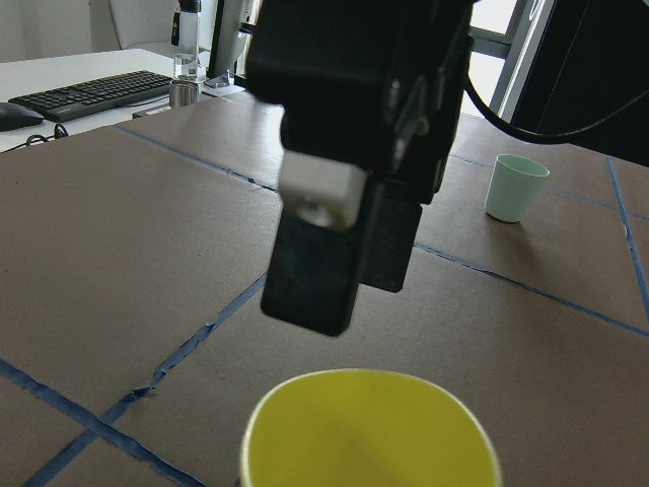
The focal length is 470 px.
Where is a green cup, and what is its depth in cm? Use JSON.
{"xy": [519, 178], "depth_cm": 66.3}
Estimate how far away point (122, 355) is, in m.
0.36
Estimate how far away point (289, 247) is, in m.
0.14
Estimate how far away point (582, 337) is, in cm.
49.7
